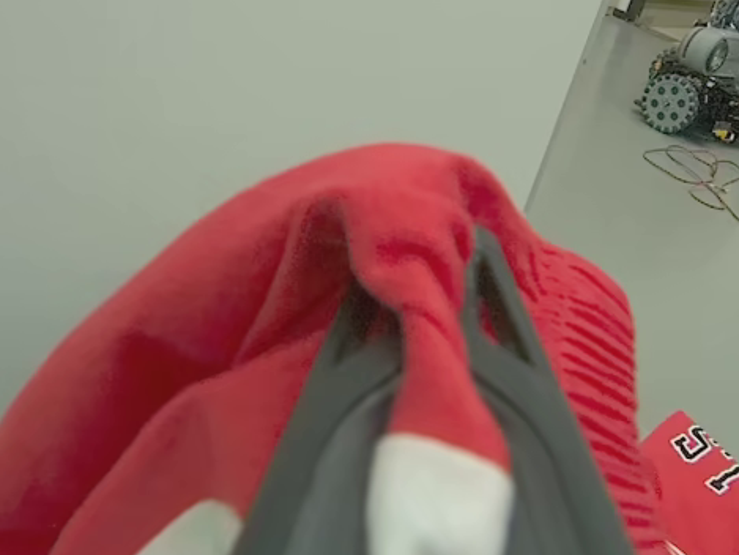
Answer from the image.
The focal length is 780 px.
range the surface at (648, 139) to the surface at (476, 44):
189 centimeters
camera-to-surface at (476, 44) distance:
90 centimeters
depth at the surface at (445, 3):
83 centimeters
depth at the surface at (388, 10):
78 centimeters
nearest pick (the surface at (648, 139), the surface at (659, 350)):
the surface at (659, 350)
